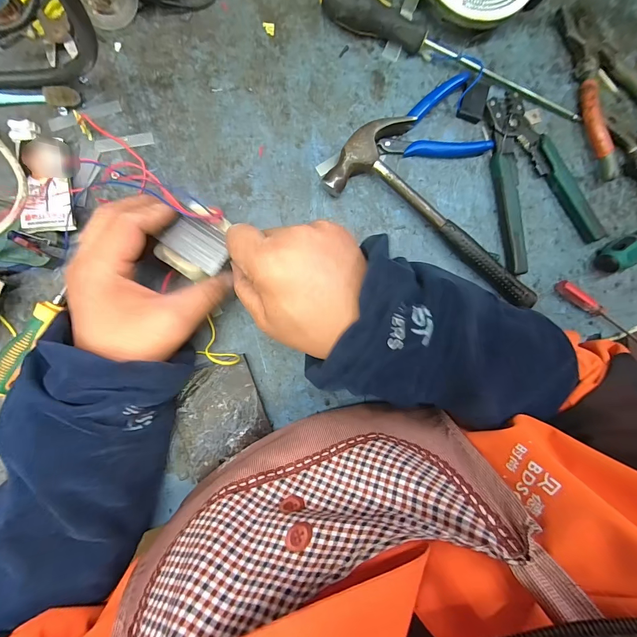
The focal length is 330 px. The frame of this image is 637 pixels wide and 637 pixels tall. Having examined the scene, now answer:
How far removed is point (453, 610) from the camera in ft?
0.524

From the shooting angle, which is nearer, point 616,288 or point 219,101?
point 219,101

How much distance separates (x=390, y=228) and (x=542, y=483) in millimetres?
252

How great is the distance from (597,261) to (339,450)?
35.3cm

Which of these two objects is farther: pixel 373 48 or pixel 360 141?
pixel 373 48

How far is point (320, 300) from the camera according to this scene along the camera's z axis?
211 millimetres

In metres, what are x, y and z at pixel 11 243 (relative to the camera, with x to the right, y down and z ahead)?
(-0.267, -0.065, 0.291)

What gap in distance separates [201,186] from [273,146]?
0.270ft

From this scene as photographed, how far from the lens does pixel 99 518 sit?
9.76 inches

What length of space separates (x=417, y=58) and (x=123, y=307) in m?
0.375

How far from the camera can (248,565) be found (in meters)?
0.191

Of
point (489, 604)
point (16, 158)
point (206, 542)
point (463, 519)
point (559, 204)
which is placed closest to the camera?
point (489, 604)

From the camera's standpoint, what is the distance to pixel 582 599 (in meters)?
0.143

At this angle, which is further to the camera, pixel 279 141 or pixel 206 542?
pixel 279 141

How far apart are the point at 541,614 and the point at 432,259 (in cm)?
28.4

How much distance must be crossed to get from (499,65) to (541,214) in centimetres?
16.6

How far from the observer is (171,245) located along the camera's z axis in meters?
0.274

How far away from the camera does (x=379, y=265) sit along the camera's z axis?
21.2 centimetres

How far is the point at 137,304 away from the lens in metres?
0.236

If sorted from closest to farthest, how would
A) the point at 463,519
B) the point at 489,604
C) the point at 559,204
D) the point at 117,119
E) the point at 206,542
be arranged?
the point at 489,604, the point at 463,519, the point at 206,542, the point at 117,119, the point at 559,204

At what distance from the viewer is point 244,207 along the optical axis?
333mm

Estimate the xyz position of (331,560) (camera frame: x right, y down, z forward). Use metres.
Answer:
(0.007, 0.124, 0.171)

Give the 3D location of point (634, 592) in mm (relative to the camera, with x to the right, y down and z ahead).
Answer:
(133, 115, 141)
